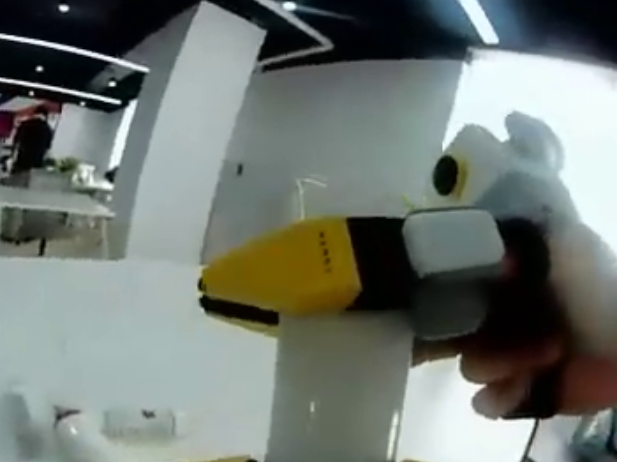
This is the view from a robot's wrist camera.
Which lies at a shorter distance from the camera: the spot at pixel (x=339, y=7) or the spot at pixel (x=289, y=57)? The spot at pixel (x=339, y=7) sits closer.
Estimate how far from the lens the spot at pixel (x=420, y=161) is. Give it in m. The depth is 2.55 metres.
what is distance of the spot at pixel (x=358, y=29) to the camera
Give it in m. 2.82 metres.
